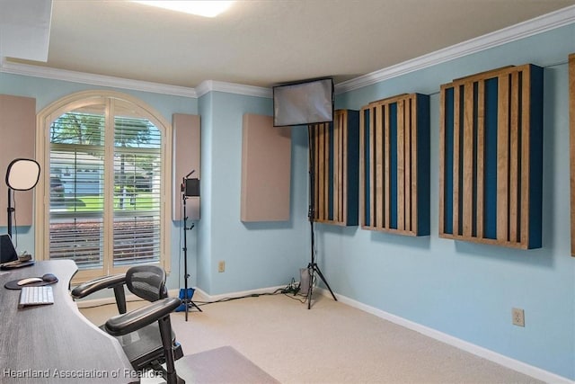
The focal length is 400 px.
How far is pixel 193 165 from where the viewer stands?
456cm

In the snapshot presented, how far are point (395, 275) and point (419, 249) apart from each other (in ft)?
1.24

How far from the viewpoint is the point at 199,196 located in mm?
4426

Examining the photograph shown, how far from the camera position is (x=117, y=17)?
263 cm

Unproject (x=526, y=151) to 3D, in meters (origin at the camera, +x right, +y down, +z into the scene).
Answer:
(1.55, -0.26, 2.61)

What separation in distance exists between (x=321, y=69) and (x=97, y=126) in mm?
2357

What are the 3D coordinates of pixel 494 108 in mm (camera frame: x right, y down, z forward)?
(1451, -586, 2814)

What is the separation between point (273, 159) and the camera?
15.1 ft

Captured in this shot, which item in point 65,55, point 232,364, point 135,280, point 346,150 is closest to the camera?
point 135,280

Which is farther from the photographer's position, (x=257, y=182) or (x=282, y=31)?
(x=257, y=182)

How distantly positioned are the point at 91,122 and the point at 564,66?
4.09 meters

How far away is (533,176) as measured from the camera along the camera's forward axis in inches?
103

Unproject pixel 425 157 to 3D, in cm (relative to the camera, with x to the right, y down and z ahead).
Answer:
(118, -29, 343)

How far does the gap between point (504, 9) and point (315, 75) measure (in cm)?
182

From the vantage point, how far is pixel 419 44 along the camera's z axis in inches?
124

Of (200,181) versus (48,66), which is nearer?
(48,66)

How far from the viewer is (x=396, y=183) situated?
11.9ft

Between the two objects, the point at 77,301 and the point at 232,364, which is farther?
the point at 77,301

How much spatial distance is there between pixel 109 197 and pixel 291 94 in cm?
219

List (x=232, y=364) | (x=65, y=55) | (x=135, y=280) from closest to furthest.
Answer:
(x=135, y=280)
(x=232, y=364)
(x=65, y=55)

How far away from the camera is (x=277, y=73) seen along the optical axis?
395 centimetres

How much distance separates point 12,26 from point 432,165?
3116mm

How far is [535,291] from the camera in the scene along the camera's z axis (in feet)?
8.86
